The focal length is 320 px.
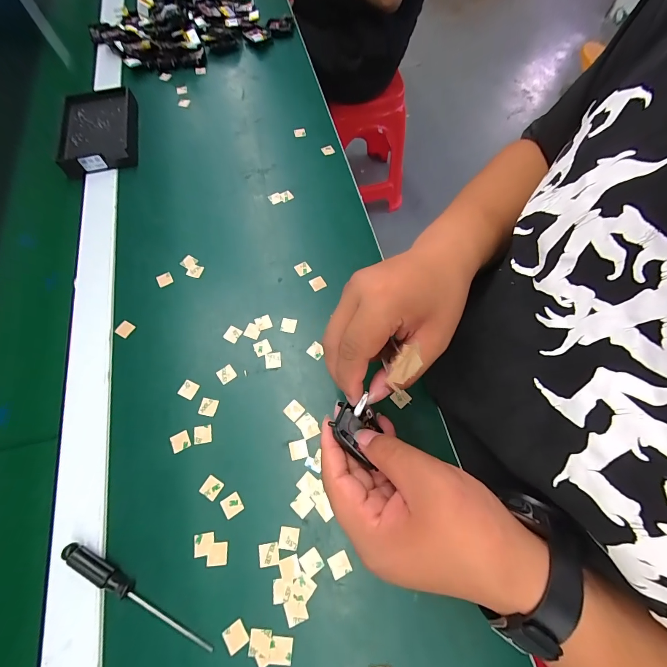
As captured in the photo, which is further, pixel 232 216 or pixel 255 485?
pixel 232 216

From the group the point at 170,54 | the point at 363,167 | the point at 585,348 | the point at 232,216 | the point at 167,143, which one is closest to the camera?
the point at 585,348

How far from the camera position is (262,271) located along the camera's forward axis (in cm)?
36.3

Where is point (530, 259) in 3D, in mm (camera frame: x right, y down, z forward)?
(150, -56, 245)

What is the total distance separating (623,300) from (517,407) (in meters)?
0.094

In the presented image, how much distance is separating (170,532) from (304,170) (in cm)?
42.4

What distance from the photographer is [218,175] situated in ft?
1.386

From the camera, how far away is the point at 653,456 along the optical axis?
15.4 cm

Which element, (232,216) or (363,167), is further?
(363,167)

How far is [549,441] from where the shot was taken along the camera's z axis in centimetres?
20.8

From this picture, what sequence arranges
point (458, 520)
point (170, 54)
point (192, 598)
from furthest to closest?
point (170, 54) → point (192, 598) → point (458, 520)

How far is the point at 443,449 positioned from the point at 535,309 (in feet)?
0.456

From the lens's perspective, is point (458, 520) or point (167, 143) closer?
point (458, 520)

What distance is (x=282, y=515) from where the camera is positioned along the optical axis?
26.5 centimetres

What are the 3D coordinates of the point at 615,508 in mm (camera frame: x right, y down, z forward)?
(145, 90, 166)

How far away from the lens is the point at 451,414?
0.872ft

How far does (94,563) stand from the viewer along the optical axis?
0.795 ft

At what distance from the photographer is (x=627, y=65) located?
0.705ft

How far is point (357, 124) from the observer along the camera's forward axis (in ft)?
3.412

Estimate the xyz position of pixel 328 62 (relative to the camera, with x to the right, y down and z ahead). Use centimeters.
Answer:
(-1.2, -67.8, 80.4)

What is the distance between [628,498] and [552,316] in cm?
11.3

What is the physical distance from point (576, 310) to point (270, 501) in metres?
0.268

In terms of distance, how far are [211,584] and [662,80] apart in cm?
43.6
